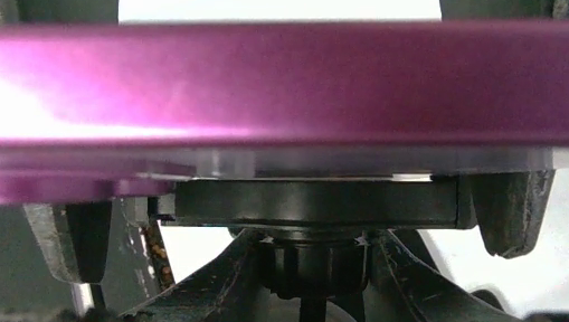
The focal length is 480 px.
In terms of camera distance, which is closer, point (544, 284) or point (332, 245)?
point (332, 245)

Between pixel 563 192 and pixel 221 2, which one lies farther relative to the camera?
pixel 221 2

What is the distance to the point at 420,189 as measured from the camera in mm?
108

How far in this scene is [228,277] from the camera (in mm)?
96

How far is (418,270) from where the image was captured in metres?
0.095

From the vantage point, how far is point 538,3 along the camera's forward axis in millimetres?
70

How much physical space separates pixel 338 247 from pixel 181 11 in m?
0.465

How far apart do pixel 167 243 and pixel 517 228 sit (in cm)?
35.0

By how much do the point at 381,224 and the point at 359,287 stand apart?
0.084 ft

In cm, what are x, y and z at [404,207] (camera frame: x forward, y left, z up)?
(11.0, -2.8, -1.1)

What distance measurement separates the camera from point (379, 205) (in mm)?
110

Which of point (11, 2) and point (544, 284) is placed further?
point (544, 284)

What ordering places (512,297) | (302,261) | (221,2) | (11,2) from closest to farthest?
(11,2) < (302,261) < (512,297) < (221,2)

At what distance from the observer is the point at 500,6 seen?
82 millimetres

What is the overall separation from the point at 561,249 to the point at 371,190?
1.204 ft

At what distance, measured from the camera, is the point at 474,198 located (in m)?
0.096

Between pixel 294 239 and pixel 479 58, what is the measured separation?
0.083m

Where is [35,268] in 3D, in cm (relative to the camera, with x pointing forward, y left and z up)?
(38.6, 19.4, -8.5)

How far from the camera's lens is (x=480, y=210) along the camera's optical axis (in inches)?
3.73

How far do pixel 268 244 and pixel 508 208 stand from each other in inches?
2.26

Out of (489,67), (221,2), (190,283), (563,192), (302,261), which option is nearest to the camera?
(489,67)

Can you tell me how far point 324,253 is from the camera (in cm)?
11.5

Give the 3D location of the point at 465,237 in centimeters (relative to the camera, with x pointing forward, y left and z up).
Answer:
(40.2, -15.6, -6.6)
